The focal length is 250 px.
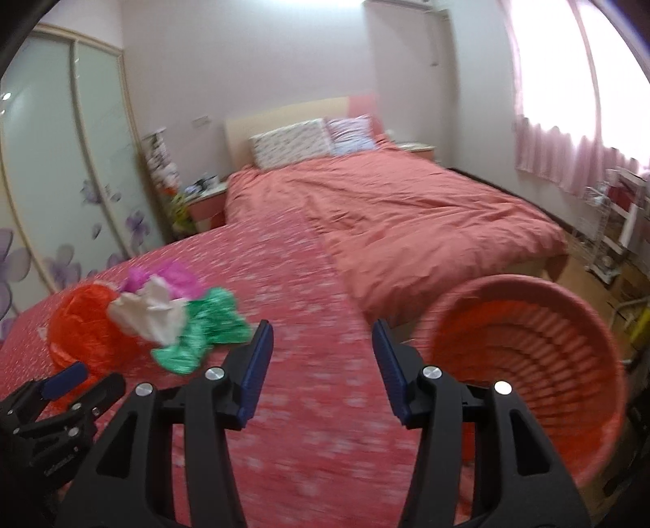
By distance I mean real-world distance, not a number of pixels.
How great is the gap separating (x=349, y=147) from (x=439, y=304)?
2.117 meters

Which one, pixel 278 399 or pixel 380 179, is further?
pixel 380 179

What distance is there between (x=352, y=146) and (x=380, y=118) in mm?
637

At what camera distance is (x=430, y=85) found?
213.2cm

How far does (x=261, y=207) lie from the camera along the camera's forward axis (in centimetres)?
129.8

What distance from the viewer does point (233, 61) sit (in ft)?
5.278

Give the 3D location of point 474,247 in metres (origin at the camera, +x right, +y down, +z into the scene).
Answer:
(0.473, -0.060, 0.685)

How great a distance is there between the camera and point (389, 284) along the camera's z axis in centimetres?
63.9

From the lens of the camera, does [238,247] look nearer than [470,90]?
Yes

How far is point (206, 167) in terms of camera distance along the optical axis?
82.46 inches

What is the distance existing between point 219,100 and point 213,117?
180mm

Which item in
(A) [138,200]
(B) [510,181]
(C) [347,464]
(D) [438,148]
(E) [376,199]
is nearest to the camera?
(C) [347,464]

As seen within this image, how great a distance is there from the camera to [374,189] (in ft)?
4.183

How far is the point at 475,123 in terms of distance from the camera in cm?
211.7

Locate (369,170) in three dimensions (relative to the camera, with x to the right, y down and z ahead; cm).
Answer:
(30.7, -64.3, 158.2)

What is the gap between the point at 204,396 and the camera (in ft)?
0.204

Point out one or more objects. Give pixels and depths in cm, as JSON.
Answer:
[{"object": "orange basket", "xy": [528, 365], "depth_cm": 27.0}, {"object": "bedspread", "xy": [317, 406], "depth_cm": 17.2}]

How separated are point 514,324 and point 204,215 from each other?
7.277 ft
